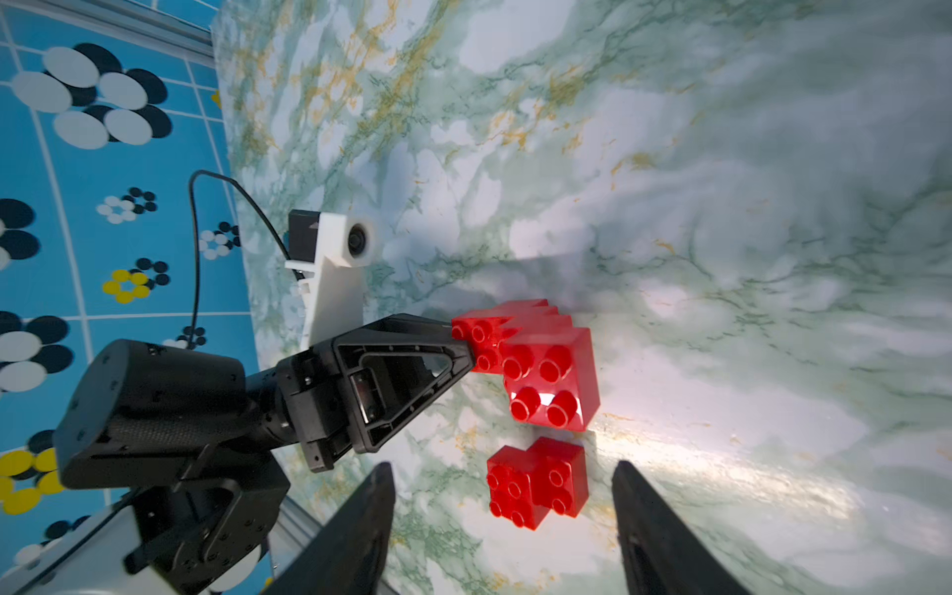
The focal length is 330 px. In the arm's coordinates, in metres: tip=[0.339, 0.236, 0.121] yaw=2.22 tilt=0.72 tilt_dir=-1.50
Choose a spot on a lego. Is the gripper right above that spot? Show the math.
Lego: at (550, 381)
Going straight down, the gripper lands at: (571, 415)
Gap right in the image ≈ -0.004 m
Gap up in the image ≈ 0.016 m
Image right, in the arm's axes = (cos(yaw), sin(yaw)) = (cos(2.22), sin(2.22)) = (-0.605, 0.797)
Image up, in the arm's axes = (-sin(yaw), cos(yaw)) = (-0.797, -0.605)
Move = gap right * image right + gap up * image up = -0.004 * (-0.605, 0.797) + 0.016 * (-0.797, -0.605) = (-0.010, -0.013) m
Goal = tip + move = (0.339, 0.236) + (-0.010, -0.013) = (0.329, 0.223) m
Length of the move = sqrt((-0.010)^2 + (-0.013)^2) = 0.016 m
Lined up (within 0.02 m)? 0.016 < 0.02, so yes
